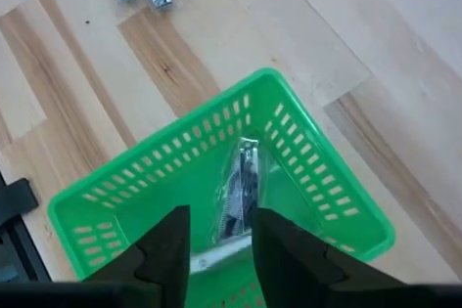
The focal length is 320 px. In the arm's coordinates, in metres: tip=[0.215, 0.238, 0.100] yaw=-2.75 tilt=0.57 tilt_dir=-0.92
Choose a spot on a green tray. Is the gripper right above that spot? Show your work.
Green tray: pixel (163, 176)
Going straight down, the gripper lands at: (234, 220)
Error right in the picture: about -0.048 m
Error up in the picture: about 0.031 m
Picture right, in the arm's axes = (cos(yaw), sin(yaw)) = (cos(-2.75), sin(-2.75)) = (-0.924, -0.382)
Picture up, in the arm's axes = (-sin(yaw), cos(yaw)) = (0.382, -0.924)
Move = error right * picture right + error up * picture up = -0.048 * (-0.924, -0.382) + 0.031 * (0.382, -0.924) = (0.056, -0.010) m
Target = tip + move = (0.215, 0.238) + (0.056, -0.010) = (0.271, 0.228) m
Distance to move = sqrt(0.056^2 + (-0.010)^2) = 0.057 m
Lined up (within 0.02 m)? 0.057 >= 0.02, so no
